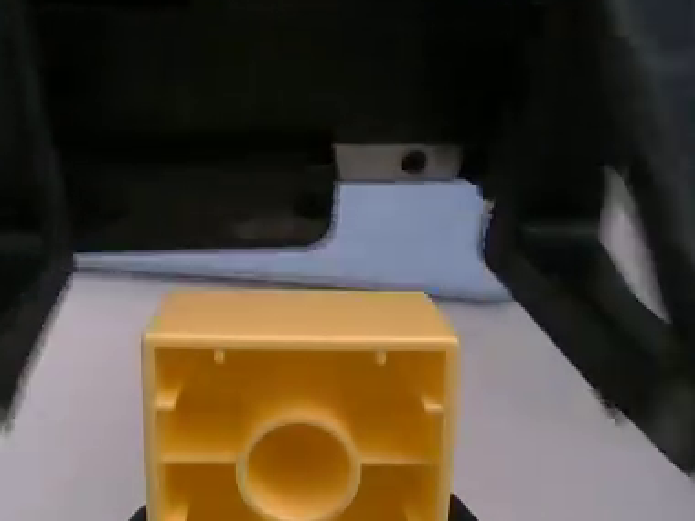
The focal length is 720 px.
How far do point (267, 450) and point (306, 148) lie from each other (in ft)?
0.25

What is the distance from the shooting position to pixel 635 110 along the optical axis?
9.1 centimetres

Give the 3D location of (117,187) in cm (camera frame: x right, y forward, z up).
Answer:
(-4.3, 13.2, 1.4)

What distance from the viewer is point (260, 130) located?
5.31 inches

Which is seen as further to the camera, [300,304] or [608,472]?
[608,472]

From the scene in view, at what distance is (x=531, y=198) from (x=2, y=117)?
87 mm

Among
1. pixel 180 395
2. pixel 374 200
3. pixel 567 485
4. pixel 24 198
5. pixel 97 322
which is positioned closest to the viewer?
pixel 180 395

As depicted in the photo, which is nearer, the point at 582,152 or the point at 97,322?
the point at 582,152

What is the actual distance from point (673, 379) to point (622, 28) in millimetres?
45

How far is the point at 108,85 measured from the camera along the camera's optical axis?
124 millimetres

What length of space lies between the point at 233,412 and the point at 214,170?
6.6cm

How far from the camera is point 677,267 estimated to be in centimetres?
8.3

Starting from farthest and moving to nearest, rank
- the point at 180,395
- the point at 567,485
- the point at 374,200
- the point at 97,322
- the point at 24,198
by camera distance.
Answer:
the point at 374,200
the point at 97,322
the point at 567,485
the point at 24,198
the point at 180,395

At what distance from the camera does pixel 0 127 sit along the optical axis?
9.9cm

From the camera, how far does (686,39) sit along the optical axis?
0.307ft

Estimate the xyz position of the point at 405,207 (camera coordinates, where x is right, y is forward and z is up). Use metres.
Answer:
(0.045, 0.586, 0.043)

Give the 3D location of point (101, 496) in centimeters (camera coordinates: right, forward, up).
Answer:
(-12.2, 34.3, -11.7)

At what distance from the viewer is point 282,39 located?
0.408 feet

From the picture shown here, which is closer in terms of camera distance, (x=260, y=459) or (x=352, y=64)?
(x=260, y=459)

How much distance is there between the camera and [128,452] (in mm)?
366

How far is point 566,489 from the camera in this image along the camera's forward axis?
38.3cm

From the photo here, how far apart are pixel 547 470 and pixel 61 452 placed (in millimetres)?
260
